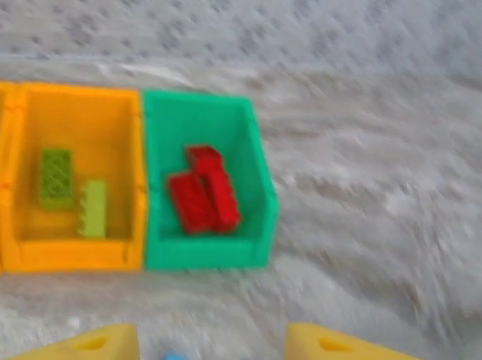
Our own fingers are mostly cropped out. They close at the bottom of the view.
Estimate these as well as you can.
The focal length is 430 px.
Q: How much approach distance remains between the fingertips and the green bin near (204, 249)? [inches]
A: 10.7 inches
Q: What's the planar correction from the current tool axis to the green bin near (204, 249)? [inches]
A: left 0.2 inches / down 6.2 inches
